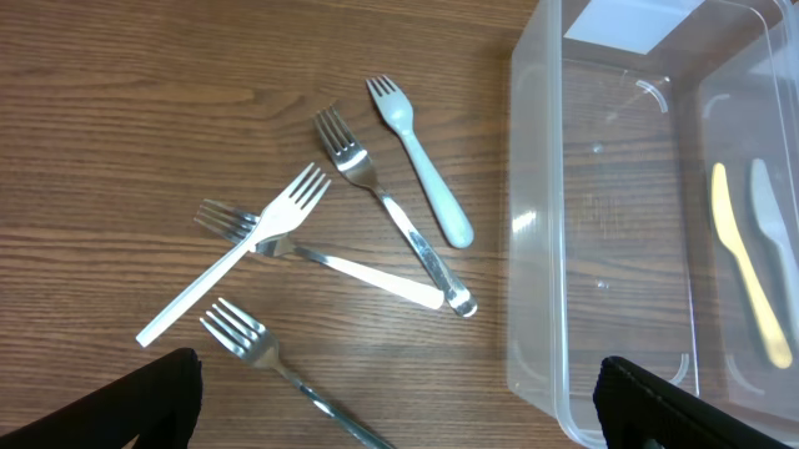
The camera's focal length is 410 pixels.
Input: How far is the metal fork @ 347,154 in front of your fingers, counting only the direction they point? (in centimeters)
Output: 23.6 cm.
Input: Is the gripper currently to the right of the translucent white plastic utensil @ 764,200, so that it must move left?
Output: No.
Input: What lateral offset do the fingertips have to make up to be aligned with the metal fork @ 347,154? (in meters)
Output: 0.041 m to the left.
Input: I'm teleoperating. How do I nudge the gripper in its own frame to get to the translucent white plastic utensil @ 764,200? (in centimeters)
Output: 27.4 cm to the right, 4.4 cm down, 21.0 cm forward.
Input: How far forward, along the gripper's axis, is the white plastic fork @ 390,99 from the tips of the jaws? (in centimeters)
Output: 26.9 cm.
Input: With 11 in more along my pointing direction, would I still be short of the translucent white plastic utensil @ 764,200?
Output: No.
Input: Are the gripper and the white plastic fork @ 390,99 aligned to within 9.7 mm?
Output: No.
